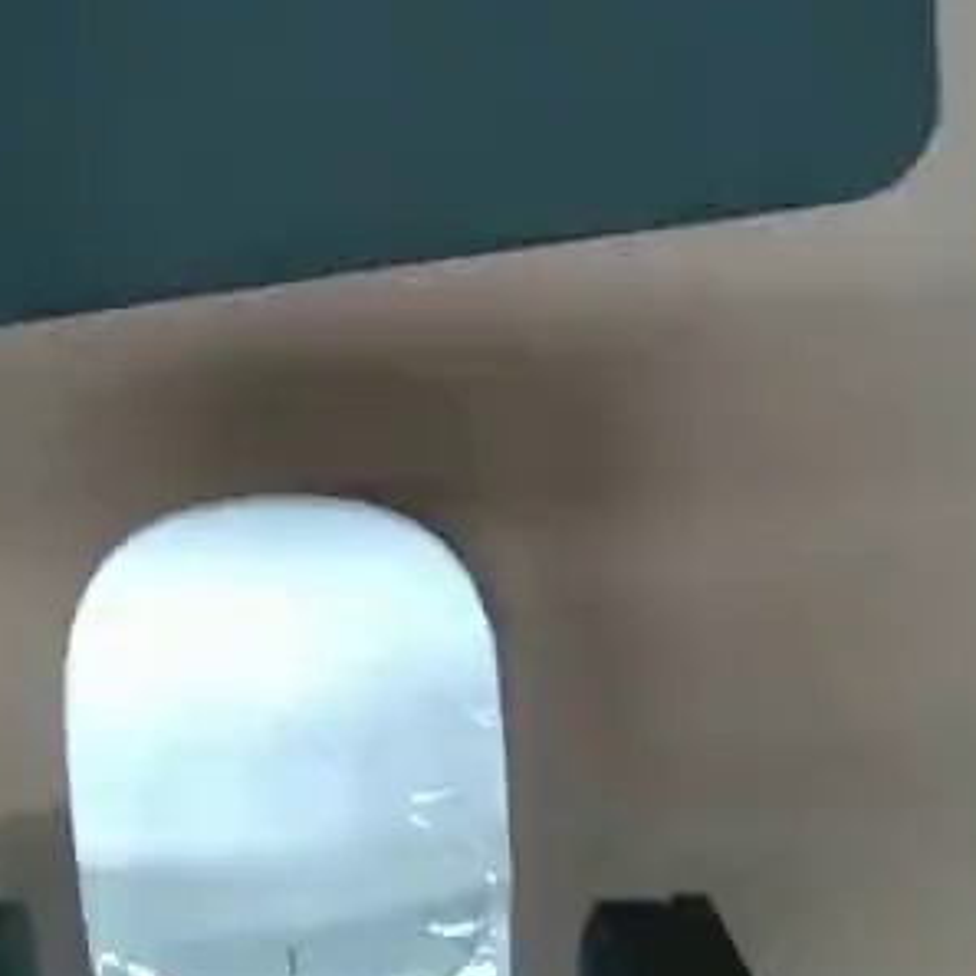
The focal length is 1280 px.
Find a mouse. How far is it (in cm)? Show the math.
Location: (284, 750)
Edge pixels: (78, 857), (507, 831)
Size in the image = sqrt((507 - 78)**2 + (857 - 831)**2) = 430 px
Actual size ~ 5.4 cm
Distance = focal length * actual size / size in the image = 1280 * 5.4 / 430 = 16.1 cm
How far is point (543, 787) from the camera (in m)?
0.182
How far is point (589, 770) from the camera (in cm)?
18.1
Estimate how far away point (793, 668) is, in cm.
17.5
